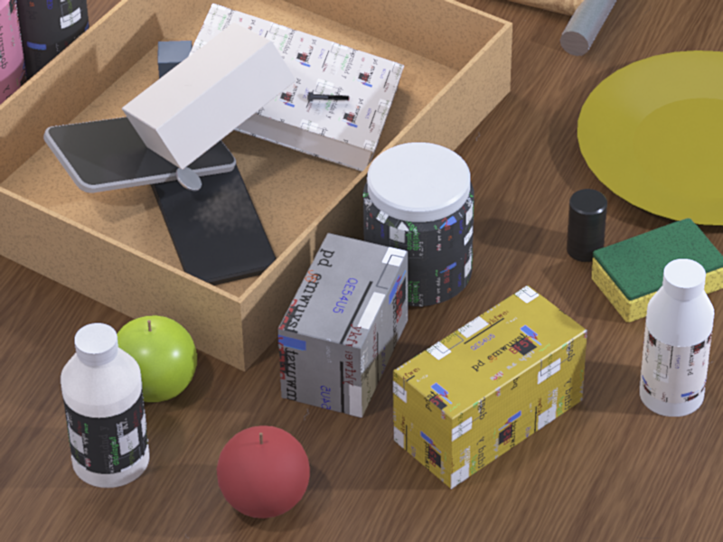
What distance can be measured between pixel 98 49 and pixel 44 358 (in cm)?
32.2

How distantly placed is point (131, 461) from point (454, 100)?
0.443 m

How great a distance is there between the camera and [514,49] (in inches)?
86.96

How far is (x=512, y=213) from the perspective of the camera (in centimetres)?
205.5

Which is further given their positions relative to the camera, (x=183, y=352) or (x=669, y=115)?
(x=669, y=115)

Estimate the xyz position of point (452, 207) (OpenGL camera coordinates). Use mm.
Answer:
(70, 49, -1914)

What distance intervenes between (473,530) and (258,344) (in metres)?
0.240

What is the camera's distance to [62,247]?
1.969 metres

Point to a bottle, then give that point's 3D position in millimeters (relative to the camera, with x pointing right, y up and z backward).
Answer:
(104, 410), at (-185, -100, -1788)

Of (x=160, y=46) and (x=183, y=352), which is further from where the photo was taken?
(x=160, y=46)

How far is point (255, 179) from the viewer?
2.085m

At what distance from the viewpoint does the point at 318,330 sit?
72.98 inches

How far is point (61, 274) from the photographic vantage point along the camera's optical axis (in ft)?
6.540

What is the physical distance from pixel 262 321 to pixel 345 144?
0.216m

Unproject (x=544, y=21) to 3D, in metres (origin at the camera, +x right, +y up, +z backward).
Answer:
(0.164, 0.225, -2.237)

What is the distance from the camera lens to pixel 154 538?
181.1 centimetres

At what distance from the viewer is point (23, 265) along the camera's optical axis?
201.8 centimetres

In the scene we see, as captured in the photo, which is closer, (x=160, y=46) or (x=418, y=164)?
(x=418, y=164)
